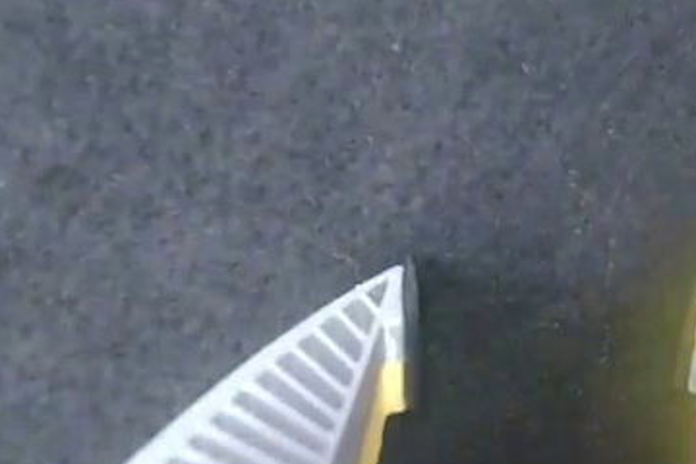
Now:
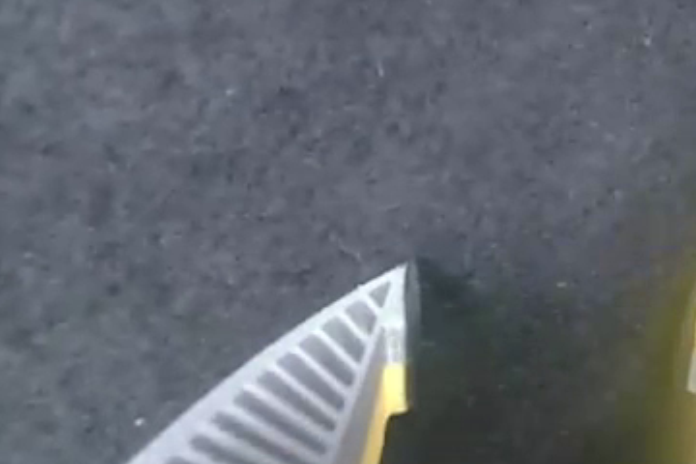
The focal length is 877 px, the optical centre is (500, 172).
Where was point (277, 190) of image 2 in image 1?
[72, 270]
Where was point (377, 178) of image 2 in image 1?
[169, 238]
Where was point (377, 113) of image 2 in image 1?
[152, 173]
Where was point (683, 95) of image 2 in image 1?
[453, 90]
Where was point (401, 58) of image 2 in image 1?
[161, 115]
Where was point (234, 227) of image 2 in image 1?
[40, 316]
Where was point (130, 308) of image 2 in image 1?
out of view
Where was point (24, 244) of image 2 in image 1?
out of view
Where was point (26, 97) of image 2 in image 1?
out of view
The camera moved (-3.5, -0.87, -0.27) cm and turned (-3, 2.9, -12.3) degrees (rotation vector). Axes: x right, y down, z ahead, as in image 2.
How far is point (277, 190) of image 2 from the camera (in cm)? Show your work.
Same point in image 1: (72, 270)
Lens distortion: small
Corrected for the turn = (72, 270) rotated by (3, -2.9, 12.3) degrees = (10, 126)
Parallax in x = 10 − 277 = -267 px
Pixels from centre = 10 − 500 = -490 px
Depth = (focal length × move right − pixels from centre × move ahead) ÷ parallax = (877 × (-3.5) − (-490) × (-0.27)) ÷ (-267) = (-3069.5 − 132.3) ÷ (-267) = -3201.8 ÷ (-267) = 12.0 cm
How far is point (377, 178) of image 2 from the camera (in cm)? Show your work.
Same point in image 1: (169, 238)
Lens distortion: small
Corrected for the turn = (169, 238) rotated by (3, -2.9, 12.3) degrees = (116, 115)
Parallax in x = 116 − 377 = -261 px
Pixels from centre = 116 − 500 = -384 px
Depth = (focal length × move right − pixels from centre × move ahead) ÷ parallax = (877 × (-3.5) − (-384) × (-0.27)) ÷ (-261) = (-3069.5 − 103.68) ÷ (-261) = -3173.18 ÷ (-261) = 12.2 cm
